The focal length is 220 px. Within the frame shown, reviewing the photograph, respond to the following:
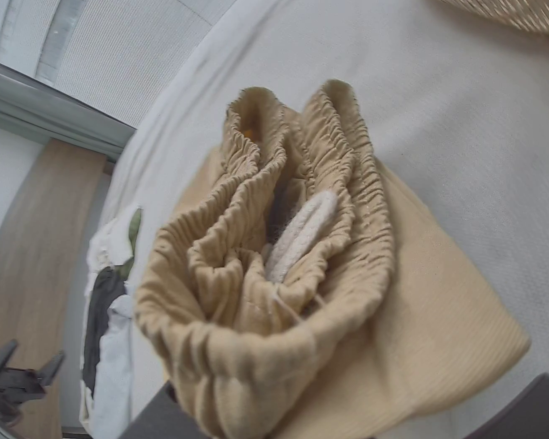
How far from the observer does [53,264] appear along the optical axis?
640 mm

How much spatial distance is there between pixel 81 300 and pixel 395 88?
1.15 m

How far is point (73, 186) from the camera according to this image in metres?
0.86

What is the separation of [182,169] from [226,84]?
6.67 inches

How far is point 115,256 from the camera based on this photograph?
0.43 metres

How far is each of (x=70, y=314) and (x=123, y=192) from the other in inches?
22.87

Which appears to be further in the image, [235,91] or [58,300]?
[58,300]

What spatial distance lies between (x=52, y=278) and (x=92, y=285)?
466 millimetres

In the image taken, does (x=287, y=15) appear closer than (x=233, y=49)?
Yes

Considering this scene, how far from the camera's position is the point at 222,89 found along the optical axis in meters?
0.34

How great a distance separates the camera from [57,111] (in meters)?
0.73

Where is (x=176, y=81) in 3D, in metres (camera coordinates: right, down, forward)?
(-0.383, -0.559, 0.719)

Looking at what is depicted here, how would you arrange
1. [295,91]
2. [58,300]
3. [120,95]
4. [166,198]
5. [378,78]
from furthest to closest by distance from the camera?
[120,95] → [58,300] → [166,198] → [295,91] → [378,78]

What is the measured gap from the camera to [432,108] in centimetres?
11.2

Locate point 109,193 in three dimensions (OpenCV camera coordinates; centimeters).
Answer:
(-87.3, -13.3, 95.2)

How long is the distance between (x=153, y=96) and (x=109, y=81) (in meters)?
0.27

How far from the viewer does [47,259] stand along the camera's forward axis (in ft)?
2.06

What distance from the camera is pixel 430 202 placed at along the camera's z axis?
0.355 ft

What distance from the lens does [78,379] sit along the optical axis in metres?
0.52

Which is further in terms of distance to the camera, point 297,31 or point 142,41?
point 142,41

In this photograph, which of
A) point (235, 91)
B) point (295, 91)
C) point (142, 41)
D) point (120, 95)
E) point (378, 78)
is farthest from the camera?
point (120, 95)

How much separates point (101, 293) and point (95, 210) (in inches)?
32.70

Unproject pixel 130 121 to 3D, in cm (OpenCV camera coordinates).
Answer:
(-86.4, -59.8, 107.2)
